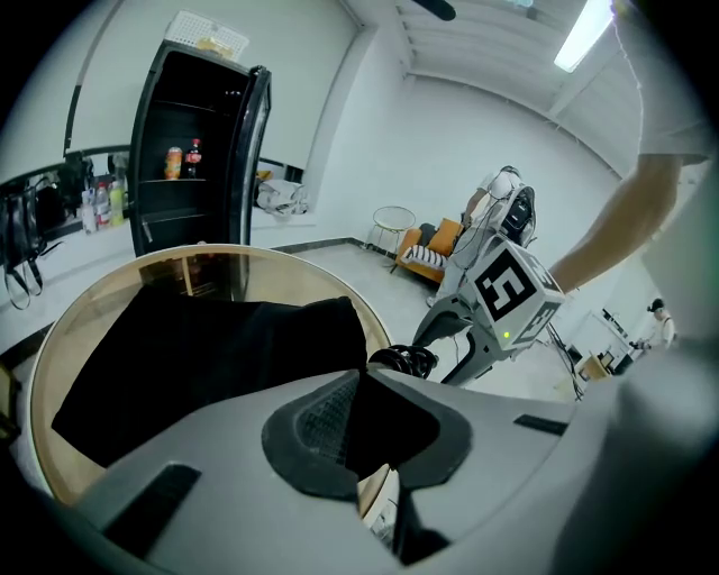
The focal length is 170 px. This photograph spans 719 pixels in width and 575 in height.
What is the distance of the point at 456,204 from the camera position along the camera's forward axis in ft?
6.196

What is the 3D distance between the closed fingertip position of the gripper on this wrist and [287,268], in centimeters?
39.2

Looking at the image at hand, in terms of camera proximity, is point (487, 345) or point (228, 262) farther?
point (228, 262)

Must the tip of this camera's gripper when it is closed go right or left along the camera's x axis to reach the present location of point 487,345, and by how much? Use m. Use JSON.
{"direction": "right", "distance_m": 0.132}

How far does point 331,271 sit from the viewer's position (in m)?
1.513

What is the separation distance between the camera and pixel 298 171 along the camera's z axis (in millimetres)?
1450

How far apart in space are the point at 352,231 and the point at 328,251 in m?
0.675

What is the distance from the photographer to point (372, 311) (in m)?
0.339

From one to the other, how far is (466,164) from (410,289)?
5.727 feet

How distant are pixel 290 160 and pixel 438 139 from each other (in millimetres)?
1821

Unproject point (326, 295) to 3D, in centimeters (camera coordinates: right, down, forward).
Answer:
(-9.0, 2.8, 40.8)

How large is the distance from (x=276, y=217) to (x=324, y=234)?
71.6cm

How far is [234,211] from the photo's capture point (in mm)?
531

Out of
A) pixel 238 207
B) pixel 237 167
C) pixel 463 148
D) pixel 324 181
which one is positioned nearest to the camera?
pixel 237 167

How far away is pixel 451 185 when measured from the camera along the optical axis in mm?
1828

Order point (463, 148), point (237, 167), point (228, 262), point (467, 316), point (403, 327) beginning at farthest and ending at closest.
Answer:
1. point (463, 148)
2. point (403, 327)
3. point (237, 167)
4. point (228, 262)
5. point (467, 316)

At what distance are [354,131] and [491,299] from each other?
2.011 meters

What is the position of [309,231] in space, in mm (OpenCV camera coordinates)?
(-542, -535, 1624)

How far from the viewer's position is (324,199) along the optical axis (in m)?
1.568

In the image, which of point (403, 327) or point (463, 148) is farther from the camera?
point (463, 148)

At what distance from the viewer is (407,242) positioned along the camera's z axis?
67.11 inches

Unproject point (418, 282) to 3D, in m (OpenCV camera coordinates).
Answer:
(0.649, -0.027, 1.933)

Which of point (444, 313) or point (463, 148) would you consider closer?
point (444, 313)

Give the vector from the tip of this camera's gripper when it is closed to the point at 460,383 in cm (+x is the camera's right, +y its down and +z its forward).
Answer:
(11.1, 6.9, 6.4)

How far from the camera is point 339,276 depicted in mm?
1466

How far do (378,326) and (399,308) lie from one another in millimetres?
1042

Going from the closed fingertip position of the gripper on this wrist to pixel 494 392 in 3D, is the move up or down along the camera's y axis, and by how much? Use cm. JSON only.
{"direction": "down", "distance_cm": 60.9}
